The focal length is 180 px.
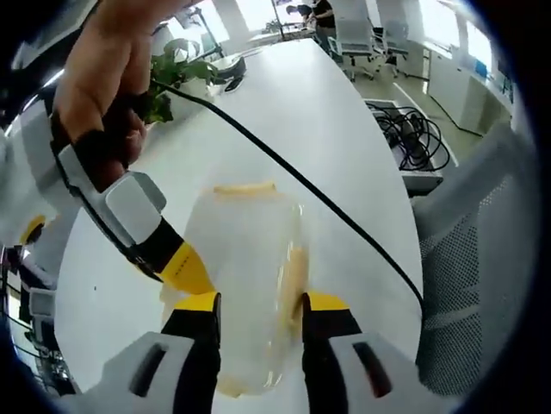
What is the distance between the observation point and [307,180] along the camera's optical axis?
0.246 m

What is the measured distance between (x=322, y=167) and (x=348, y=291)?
0.554ft

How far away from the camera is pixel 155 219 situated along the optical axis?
0.258 ft

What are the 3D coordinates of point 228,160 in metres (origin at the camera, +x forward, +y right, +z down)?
(0.317, -0.077, -0.087)

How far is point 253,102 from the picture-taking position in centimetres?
42.0

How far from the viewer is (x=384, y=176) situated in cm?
21.4

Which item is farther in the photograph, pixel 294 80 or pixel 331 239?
pixel 294 80

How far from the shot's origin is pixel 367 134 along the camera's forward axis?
260 millimetres

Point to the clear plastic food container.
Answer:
(250, 285)

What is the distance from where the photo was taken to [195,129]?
43.9cm

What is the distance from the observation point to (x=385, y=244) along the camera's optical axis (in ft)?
0.567

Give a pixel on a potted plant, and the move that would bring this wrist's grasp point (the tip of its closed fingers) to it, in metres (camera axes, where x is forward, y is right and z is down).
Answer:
(176, 74), offset (0.244, -0.272, -0.440)

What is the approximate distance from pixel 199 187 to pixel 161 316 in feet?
0.744

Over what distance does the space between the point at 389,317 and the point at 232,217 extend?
23.4 centimetres

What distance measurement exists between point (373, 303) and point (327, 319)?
11.1cm

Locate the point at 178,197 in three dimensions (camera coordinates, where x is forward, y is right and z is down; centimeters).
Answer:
(31.1, -17.4, -2.1)

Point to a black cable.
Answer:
[286, 166]

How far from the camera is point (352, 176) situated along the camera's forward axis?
8.99 inches

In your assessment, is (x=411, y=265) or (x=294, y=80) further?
(x=294, y=80)

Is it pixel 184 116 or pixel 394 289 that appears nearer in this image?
pixel 394 289

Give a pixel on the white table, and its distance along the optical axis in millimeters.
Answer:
(335, 130), 282 millimeters
